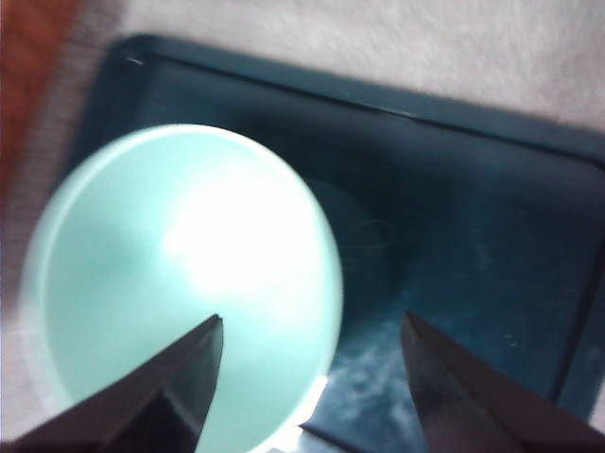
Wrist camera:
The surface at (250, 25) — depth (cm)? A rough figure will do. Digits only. 21
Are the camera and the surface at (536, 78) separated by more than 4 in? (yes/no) Yes
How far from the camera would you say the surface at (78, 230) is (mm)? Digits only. 168
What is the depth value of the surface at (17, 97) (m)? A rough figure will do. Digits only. 0.23
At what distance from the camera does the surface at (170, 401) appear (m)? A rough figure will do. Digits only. 0.09
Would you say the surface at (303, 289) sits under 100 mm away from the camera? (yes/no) No
